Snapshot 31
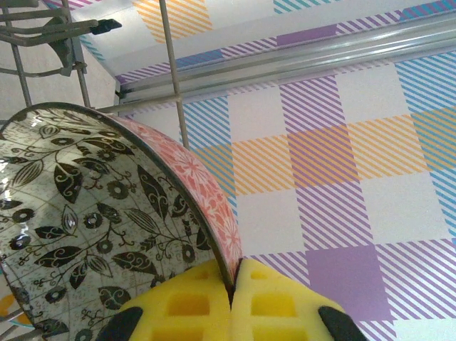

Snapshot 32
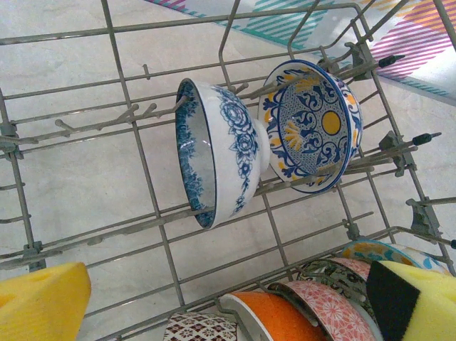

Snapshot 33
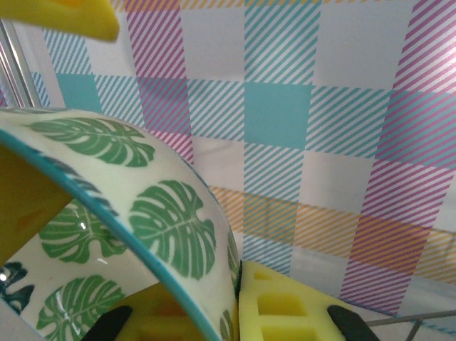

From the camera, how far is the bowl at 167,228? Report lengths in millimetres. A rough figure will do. 52 millimetres
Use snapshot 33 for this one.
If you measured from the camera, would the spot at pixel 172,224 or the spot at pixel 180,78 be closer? The spot at pixel 172,224
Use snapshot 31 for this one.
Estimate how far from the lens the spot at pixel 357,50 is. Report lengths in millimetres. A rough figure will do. 420 millimetres
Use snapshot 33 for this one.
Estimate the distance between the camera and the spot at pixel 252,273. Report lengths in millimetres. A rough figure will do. 80 millimetres
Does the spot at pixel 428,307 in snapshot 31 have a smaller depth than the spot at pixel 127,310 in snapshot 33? No
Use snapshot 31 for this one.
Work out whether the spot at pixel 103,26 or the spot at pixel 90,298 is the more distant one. The spot at pixel 103,26
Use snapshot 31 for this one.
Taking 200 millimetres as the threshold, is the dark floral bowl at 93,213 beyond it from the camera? No
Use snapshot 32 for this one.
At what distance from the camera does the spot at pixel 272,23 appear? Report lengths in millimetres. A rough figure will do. 373 millimetres
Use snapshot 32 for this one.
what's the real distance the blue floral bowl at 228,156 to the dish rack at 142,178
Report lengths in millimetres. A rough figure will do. 163 millimetres
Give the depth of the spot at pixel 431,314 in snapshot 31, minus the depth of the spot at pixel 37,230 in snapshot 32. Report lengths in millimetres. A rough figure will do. 51 millimetres
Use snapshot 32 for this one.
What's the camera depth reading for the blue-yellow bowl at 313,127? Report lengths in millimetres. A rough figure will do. 293 millimetres
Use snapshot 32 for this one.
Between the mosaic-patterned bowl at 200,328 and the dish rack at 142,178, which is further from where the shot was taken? The dish rack
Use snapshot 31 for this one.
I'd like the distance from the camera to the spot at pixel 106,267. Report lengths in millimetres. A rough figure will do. 142 millimetres
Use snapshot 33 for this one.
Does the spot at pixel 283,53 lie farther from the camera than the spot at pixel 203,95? No
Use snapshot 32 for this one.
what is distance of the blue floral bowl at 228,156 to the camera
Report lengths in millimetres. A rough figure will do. 170 millimetres
